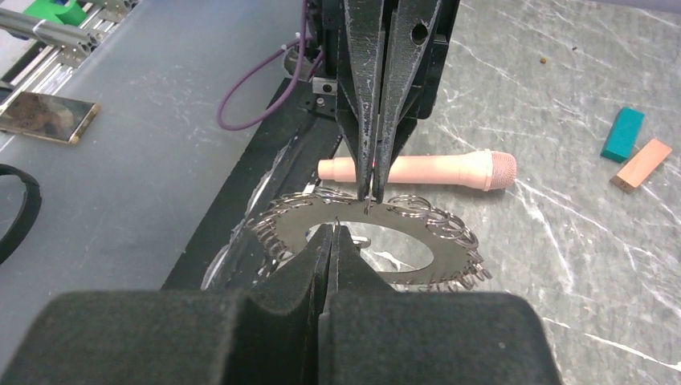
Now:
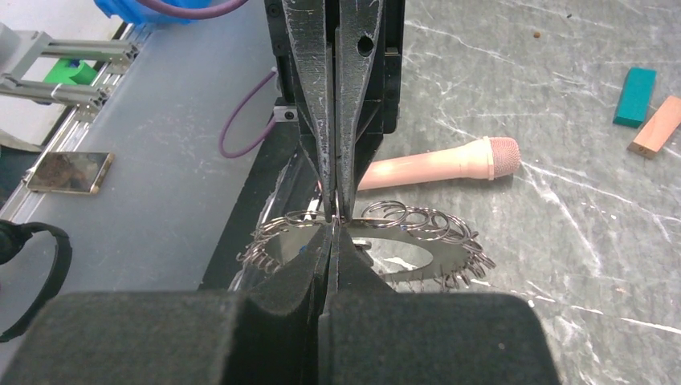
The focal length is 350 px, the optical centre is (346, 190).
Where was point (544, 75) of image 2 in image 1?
[545, 100]
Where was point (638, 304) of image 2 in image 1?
[600, 322]
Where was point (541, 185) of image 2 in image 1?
[529, 203]
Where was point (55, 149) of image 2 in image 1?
[31, 89]
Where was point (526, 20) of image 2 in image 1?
[535, 45]
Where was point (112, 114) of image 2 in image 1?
[100, 62]
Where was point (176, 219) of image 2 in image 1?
[162, 183]
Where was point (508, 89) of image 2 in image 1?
[510, 107]
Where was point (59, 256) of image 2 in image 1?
[27, 204]
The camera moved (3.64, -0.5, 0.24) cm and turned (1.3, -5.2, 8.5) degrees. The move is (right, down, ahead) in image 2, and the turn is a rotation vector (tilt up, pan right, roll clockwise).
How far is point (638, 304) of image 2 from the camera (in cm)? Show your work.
Match in image 1: (600, 322)
Lens distortion: small
Without the rotation = (600, 322) rotated by (-1.3, 5.2, -8.5) degrees = (674, 297)
Disparity in x = 674 - 638 = 36 px
Pixels from centre = 674 - 346 = 328 px
Depth = (focal length * move right - pixels from centre * move ahead) / disparity = (350 * 3.64 - 328 * 0.24) / 36 = (1274 - 78.72) / 36 = 1195.28 / 36 = 33.2 cm
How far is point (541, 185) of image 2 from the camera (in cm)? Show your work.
Match in image 1: (529, 203)
Lens distortion: small
Without the rotation = (529, 203) rotated by (-1.3, 5.2, -8.5) degrees = (572, 181)
Disparity in x = 572 - 541 = 31 px
Pixels from centre = 572 - 346 = 226 px
Depth = (focal length * move right - pixels from centre * move ahead) / disparity = (350 * 3.64 - 226 * 0.24) / 31 = (1274 - 54.24) / 31 = 1219.76 / 31 = 39.3 cm
